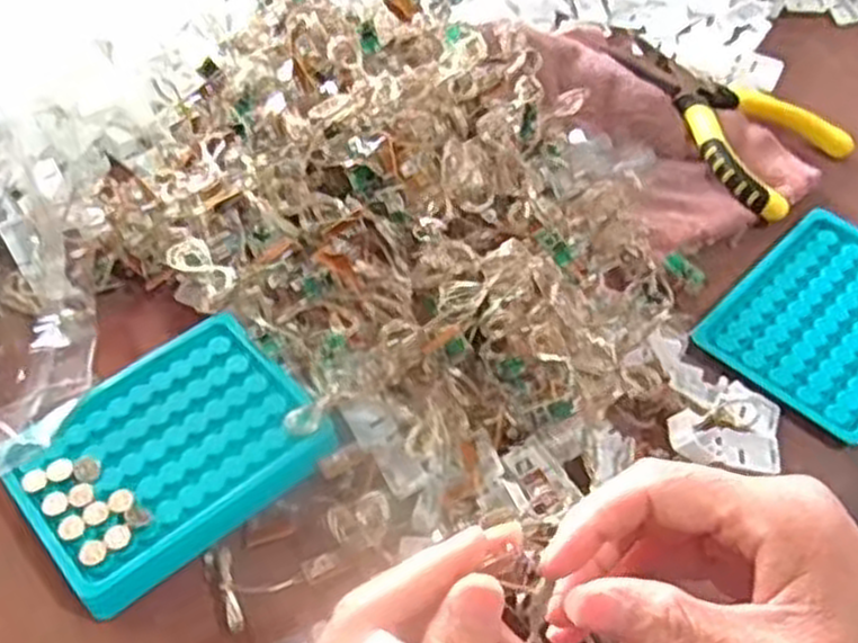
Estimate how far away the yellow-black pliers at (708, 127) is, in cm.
55.4
